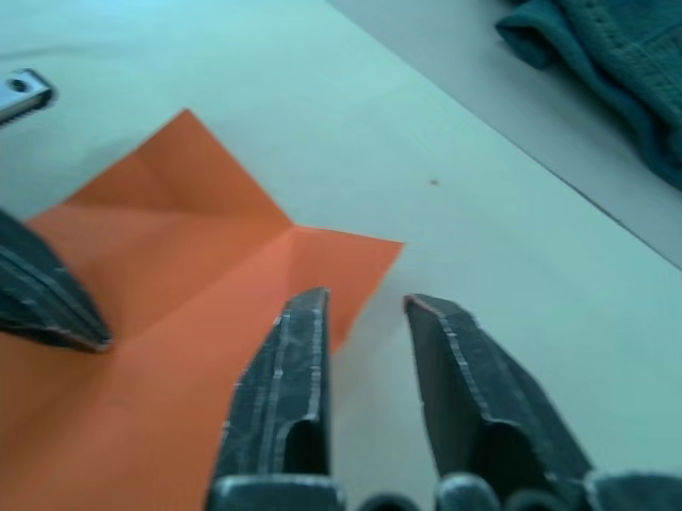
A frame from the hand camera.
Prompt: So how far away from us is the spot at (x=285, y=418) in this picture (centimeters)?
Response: 5.9 cm

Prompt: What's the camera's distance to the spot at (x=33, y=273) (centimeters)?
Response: 11.9 cm

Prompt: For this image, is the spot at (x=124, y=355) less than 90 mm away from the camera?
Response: No

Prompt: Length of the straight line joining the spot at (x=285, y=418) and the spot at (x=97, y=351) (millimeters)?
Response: 101 mm

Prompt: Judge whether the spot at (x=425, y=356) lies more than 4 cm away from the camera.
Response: Yes

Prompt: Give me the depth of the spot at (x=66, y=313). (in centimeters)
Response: 12.2 cm

